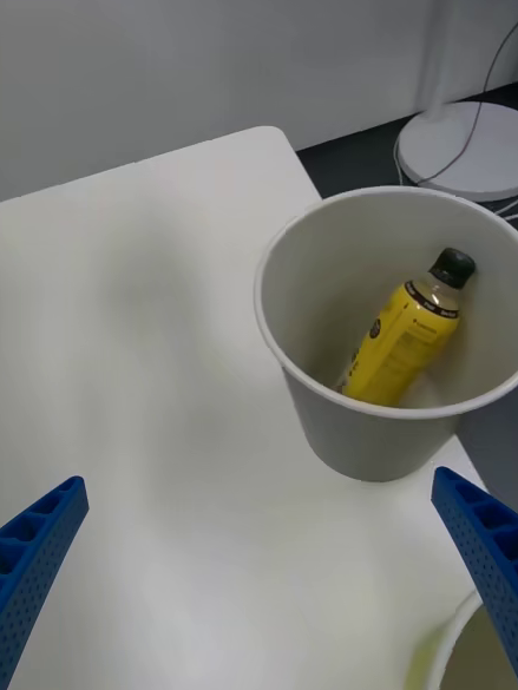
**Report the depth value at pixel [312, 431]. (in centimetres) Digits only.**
42.8

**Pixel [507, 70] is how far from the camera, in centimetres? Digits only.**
203.8

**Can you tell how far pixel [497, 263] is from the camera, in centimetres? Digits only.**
37.0

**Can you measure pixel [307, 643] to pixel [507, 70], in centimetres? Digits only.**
244.3

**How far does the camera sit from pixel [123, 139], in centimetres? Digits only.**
169.3

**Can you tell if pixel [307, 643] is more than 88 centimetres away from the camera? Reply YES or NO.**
NO

